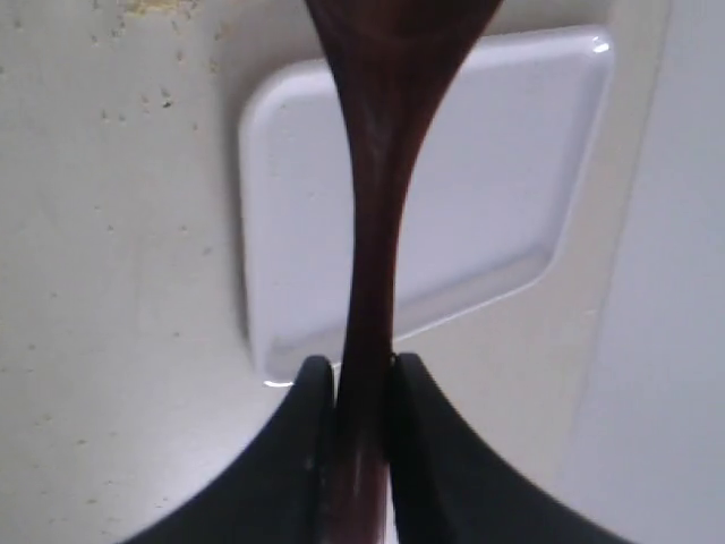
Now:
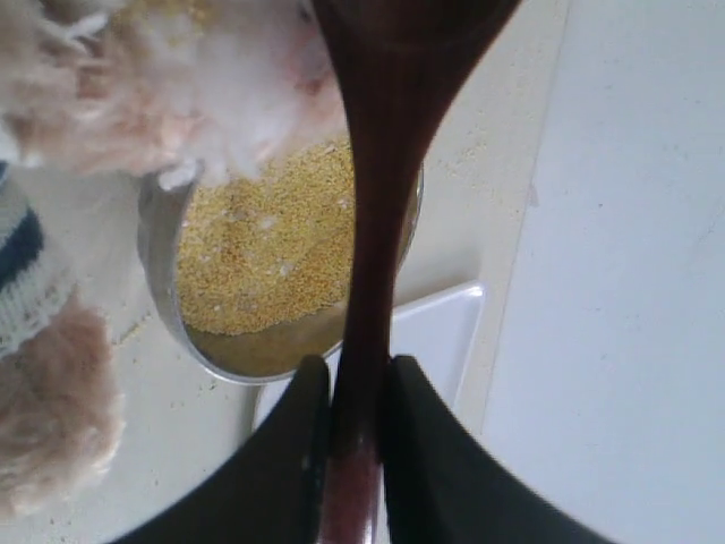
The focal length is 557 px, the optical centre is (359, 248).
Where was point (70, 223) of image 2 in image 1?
out of view
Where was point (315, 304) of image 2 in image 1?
out of view
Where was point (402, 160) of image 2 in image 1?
moved
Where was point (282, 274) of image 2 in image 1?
out of view
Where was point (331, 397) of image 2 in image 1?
on the gripper
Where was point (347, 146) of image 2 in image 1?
out of view
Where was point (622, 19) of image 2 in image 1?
out of view
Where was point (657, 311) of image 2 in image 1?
out of view
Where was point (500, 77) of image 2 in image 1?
out of view
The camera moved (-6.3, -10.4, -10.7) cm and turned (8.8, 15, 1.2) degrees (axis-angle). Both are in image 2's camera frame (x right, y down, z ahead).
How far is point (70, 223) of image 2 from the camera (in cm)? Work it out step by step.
In image 1: out of view, so can't triangulate
Depth ≈ 22.1 cm
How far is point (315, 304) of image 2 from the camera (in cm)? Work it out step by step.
In image 1: out of view, so can't triangulate
Depth ≈ 28.1 cm
